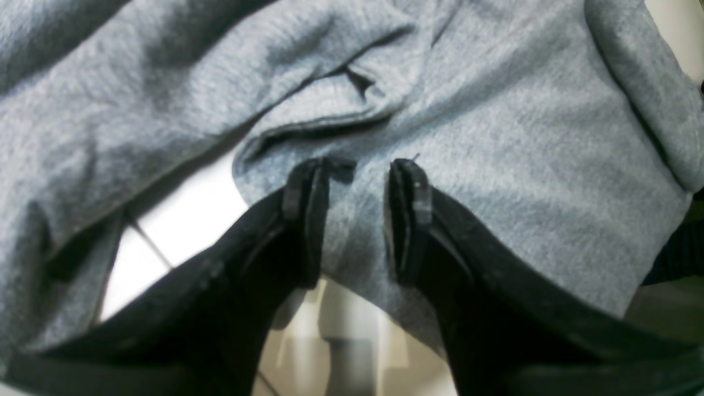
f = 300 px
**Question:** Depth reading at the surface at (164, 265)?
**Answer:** Looks like 10.7 centimetres.

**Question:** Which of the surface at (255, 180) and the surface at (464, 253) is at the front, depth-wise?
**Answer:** The surface at (464, 253) is in front.

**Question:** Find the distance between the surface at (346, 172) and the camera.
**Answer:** Roughly 11.5 centimetres from the viewpoint.

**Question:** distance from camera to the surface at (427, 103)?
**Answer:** 11.8 centimetres or so.

